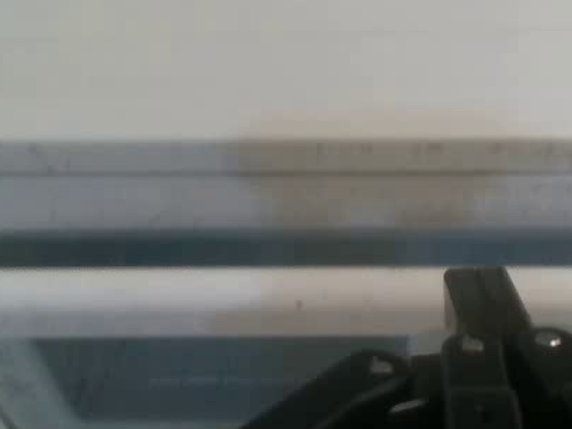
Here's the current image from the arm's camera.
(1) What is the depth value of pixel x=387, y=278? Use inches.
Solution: 10.6 in.
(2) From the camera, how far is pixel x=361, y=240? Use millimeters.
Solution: 321 mm.
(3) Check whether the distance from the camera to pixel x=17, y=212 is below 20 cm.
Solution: No.
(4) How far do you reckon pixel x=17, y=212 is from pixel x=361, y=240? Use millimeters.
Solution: 127 mm.
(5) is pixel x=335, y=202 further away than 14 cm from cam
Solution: Yes.
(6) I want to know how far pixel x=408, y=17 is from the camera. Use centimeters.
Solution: 31.9 cm.
